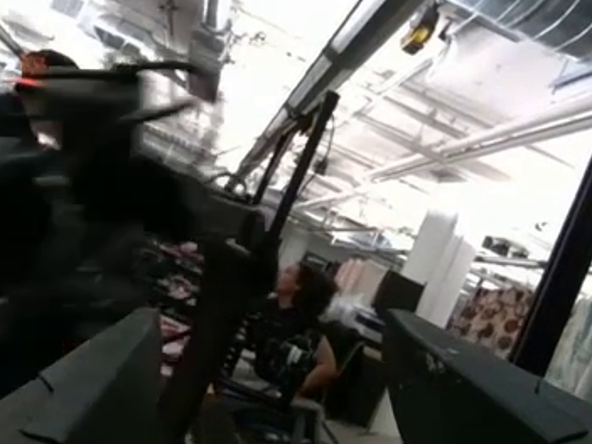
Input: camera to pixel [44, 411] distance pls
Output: roughly 0.2 ft
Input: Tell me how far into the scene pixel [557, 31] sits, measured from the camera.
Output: roughly 8.3 ft
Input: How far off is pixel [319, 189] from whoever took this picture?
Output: roughly 16.8 ft
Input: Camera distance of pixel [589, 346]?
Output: roughly 9.4 ft
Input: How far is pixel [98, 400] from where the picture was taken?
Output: roughly 0.2 ft
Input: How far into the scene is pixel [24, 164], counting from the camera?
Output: roughly 0.9 ft
